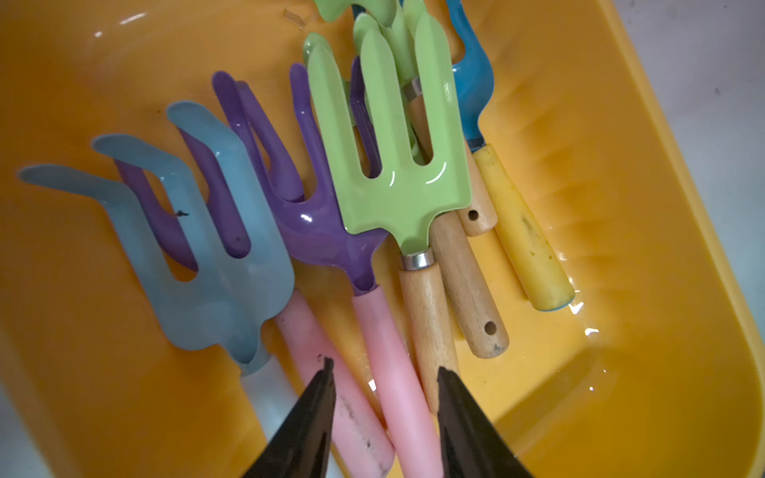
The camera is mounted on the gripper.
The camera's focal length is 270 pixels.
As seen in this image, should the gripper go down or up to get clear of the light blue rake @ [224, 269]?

down

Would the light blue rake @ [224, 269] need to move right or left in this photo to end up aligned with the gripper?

right

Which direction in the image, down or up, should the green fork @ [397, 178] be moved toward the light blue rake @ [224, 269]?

down

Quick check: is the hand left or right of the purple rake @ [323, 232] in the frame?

right

